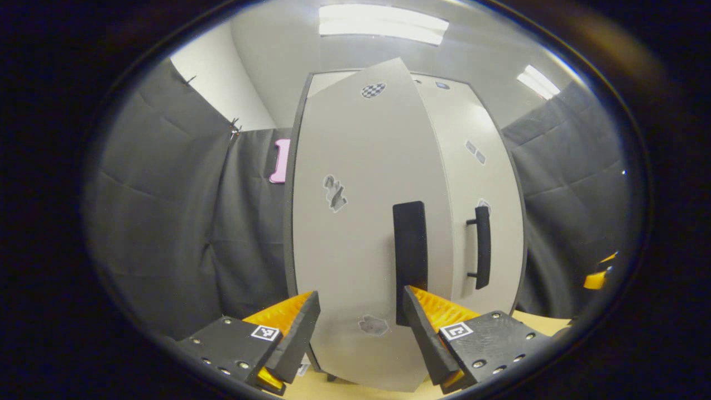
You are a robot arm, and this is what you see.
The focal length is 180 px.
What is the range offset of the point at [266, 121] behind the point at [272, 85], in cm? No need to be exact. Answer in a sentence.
The offset in depth of the point at [266, 121] relative to the point at [272, 85] is 40 centimeters.
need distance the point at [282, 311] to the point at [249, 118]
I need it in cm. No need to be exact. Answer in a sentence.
The actual distance between the point at [282, 311] and the point at [249, 118] is close to 245 centimeters.
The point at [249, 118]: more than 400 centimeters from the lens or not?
nope
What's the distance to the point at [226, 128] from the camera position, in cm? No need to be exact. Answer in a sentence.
In this image, the depth of the point at [226, 128] is roughly 95 centimeters.
